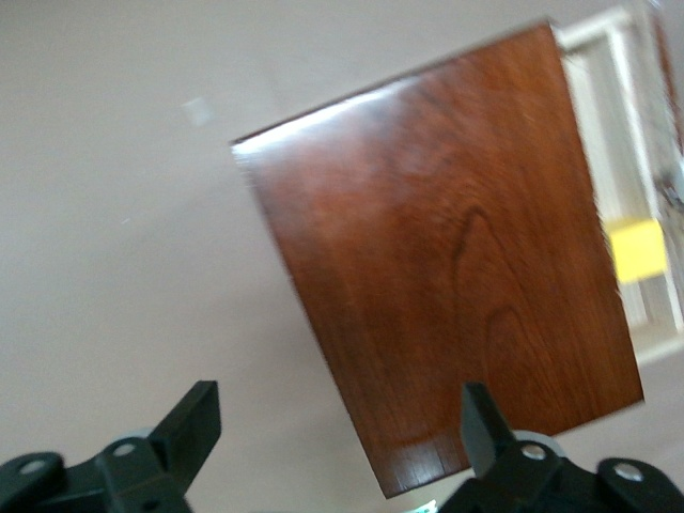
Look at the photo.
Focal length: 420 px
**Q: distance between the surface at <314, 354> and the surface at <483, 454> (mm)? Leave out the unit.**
463

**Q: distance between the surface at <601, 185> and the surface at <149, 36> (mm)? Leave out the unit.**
531

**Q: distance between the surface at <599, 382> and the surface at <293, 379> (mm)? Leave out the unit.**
369

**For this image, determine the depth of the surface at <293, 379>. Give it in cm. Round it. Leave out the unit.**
58

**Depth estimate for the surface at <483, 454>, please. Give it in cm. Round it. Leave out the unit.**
12

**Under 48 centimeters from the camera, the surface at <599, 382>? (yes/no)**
yes

